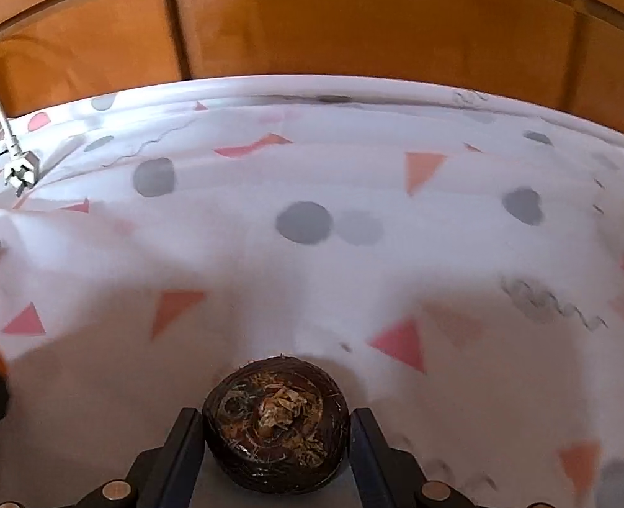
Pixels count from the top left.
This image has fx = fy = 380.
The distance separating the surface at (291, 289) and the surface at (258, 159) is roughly nine centimetres.
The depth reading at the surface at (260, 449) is nine centimetres.
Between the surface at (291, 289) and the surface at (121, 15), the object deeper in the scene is the surface at (121, 15).
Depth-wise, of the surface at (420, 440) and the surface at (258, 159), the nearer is the surface at (420, 440).
